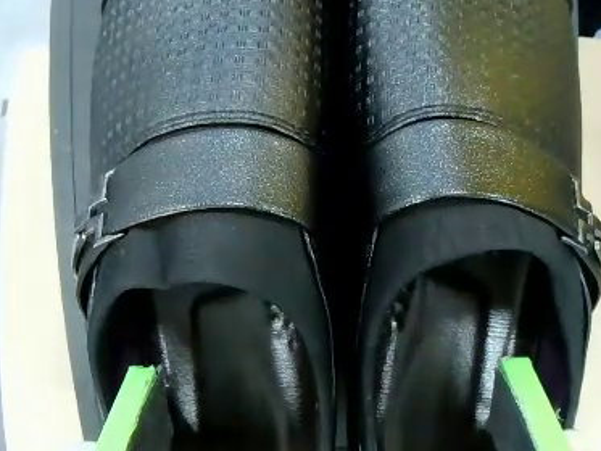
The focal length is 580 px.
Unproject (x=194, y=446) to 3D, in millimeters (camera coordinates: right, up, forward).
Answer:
(-29, -60, 150)

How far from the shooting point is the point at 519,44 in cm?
14.5

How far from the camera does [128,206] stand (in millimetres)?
132

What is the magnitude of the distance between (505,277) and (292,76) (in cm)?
7.5

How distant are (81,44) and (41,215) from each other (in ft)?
0.460

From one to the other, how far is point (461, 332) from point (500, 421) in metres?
0.026

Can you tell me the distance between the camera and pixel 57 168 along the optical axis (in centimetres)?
22.5

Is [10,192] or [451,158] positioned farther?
[10,192]

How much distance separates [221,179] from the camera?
12.9 cm

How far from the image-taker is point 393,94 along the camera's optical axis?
0.143 meters

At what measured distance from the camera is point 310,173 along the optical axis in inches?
5.40

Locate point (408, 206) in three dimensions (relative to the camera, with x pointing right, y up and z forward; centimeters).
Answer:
(2.4, 0.4, 12.8)

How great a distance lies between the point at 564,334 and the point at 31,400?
0.988 feet

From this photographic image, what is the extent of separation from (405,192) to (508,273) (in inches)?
1.44

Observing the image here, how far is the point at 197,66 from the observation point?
143 millimetres

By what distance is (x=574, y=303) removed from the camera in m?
0.128

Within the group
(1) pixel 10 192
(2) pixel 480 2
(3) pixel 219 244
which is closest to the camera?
(3) pixel 219 244

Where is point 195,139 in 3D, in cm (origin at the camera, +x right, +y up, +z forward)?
(-2.5, 2.0, 13.4)

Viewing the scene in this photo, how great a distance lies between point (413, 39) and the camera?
5.82 inches

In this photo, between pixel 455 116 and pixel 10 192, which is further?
pixel 10 192

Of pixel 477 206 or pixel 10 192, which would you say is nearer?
pixel 477 206

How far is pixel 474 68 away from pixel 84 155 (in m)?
0.155

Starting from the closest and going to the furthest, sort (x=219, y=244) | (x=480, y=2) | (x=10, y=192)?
(x=219, y=244) < (x=480, y=2) < (x=10, y=192)
